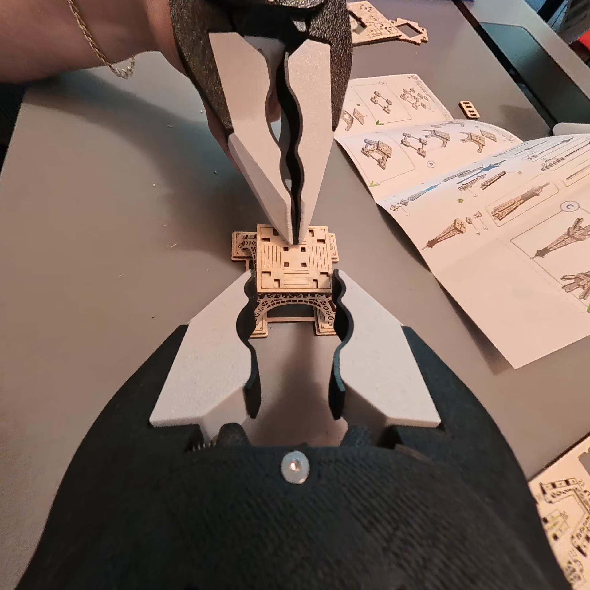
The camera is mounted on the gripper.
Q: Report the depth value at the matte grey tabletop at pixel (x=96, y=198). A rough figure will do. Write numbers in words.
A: eight inches
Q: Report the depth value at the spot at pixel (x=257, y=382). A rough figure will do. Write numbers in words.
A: three inches
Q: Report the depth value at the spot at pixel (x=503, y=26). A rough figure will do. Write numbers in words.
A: sixteen inches
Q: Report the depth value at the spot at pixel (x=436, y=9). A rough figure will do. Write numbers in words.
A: sixteen inches
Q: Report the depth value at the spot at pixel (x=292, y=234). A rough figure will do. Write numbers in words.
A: six inches
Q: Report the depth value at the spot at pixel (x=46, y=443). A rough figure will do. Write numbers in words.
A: five inches
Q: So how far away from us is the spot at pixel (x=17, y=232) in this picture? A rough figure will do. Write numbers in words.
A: seven inches
